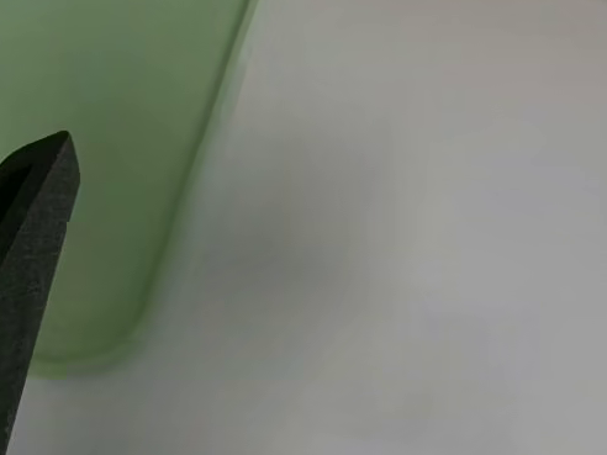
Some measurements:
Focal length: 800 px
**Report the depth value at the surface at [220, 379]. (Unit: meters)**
0.305 meters

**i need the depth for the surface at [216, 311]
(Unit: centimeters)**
31.1 centimeters

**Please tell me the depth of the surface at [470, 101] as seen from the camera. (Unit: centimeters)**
33.8 centimeters

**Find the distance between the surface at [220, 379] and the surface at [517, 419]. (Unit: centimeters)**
11.5 centimeters

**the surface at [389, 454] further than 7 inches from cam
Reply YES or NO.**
YES

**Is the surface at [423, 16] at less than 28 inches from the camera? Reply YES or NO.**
YES

